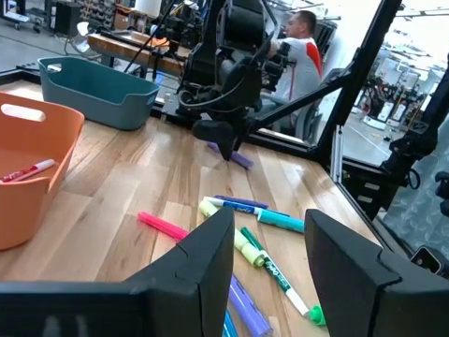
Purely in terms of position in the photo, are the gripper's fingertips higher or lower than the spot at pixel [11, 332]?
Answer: In the photo, the gripper's fingertips appear higher than the spot at pixel [11, 332].
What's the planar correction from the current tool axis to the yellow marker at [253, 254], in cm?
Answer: To line the gripper up with the yellow marker at [253, 254] in its own frame, it should move 0.5 cm to the left and 15.7 cm down.
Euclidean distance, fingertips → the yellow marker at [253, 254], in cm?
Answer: The fingertips are 26.0 cm from the yellow marker at [253, 254].
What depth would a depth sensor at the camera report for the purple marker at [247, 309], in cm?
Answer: Somewhere near 28.4 cm.
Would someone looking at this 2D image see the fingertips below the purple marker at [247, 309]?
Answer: No.
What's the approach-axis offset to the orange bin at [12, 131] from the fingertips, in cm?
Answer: About 28.5 cm along the axis.
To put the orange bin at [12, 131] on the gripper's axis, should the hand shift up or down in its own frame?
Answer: To aim directly at the orange bin at [12, 131], the end effector must shift, in its own frame, down.
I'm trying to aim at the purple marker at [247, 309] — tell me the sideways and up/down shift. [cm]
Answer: Move 1.1 cm to the left and 16.2 cm down.
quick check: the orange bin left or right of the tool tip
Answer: I'm going with left.
